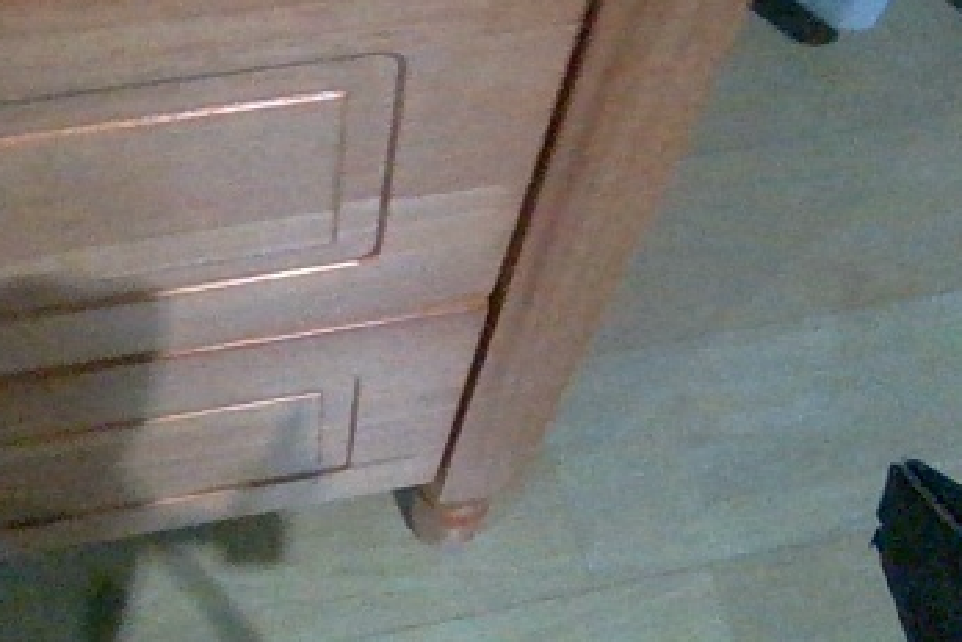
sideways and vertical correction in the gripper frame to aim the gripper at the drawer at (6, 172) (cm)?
8.0 to the left, 3.5 down
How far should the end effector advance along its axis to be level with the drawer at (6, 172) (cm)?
14.2
